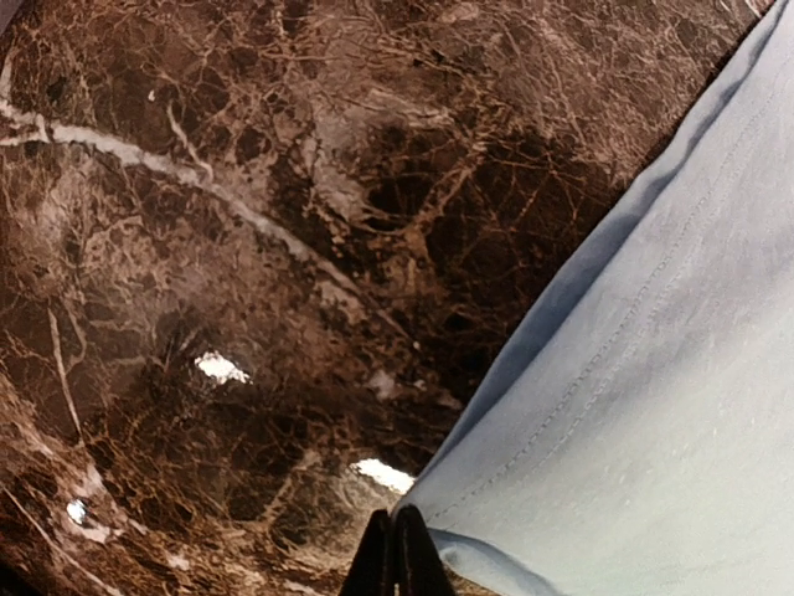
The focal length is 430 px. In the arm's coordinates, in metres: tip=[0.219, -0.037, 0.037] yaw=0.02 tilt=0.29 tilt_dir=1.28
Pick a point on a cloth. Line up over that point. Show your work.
Cloth: at (615, 462)
Spot straight below the gripper: (387, 468)
Offset right in the picture: about 0.072 m
Offset up in the picture: about -0.002 m
Picture right, in the arm's axes = (cos(yaw), sin(yaw)) = (cos(0.02), sin(0.02)) = (1.000, 0.020)
Picture up, in the arm's axes = (-sin(yaw), cos(yaw)) = (-0.020, 1.000)
Move = offset right * picture right + offset up * picture up = 0.072 * (1.000, 0.020) + (-0.002) * (-0.020, 1.000) = (0.072, -0.001) m
New position = tip + move = (0.219, -0.037) + (0.072, -0.001) = (0.291, -0.038) m
Distance to move = sqrt(0.072^2 + (-0.001)^2) = 0.072 m
Lined up before moving (within 0.02 m)? 0.072 >= 0.02, so no
